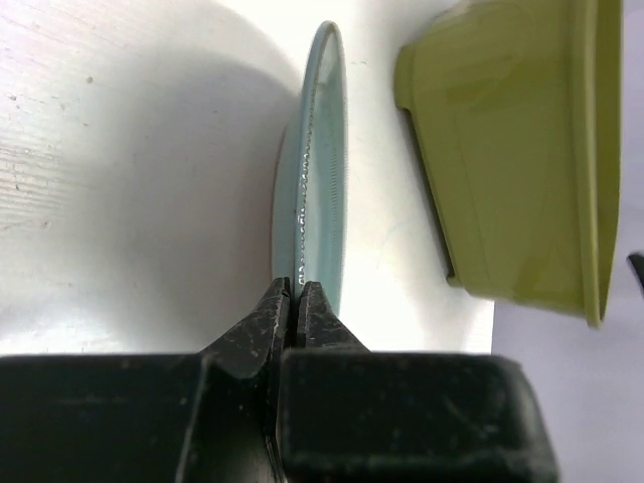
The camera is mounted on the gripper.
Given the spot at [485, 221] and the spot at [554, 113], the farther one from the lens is the spot at [485, 221].
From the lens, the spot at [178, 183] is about 224mm away.
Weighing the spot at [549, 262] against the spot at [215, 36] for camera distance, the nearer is the spot at [215, 36].
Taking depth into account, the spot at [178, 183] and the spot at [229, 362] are 172mm apart.
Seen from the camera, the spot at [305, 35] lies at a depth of 295mm.
